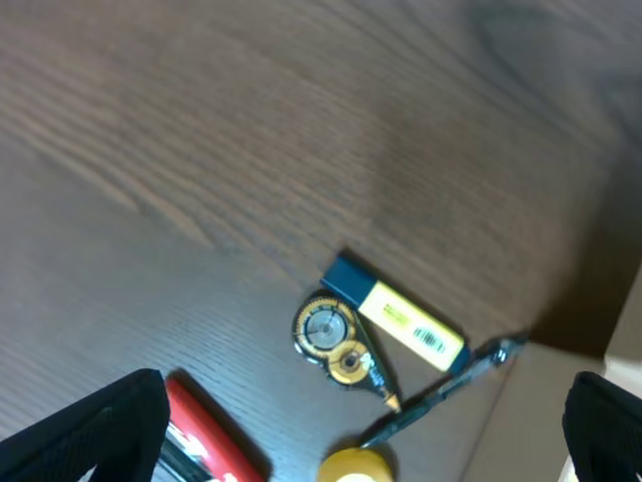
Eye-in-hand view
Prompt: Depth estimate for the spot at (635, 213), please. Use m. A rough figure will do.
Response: It's about 0.31 meters away.

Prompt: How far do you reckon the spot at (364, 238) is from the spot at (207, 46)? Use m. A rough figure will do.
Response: About 0.18 meters apart.

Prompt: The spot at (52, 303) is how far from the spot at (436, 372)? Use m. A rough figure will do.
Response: Just about 0.27 meters.

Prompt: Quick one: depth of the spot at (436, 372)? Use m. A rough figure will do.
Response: It's 0.31 meters away.

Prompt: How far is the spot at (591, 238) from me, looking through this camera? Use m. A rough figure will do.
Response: I'd estimate 0.31 meters.

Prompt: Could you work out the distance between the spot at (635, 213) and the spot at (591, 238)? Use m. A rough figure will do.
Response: 0.04 meters or so.

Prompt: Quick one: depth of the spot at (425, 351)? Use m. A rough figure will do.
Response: The spot at (425, 351) sits about 0.29 meters away.

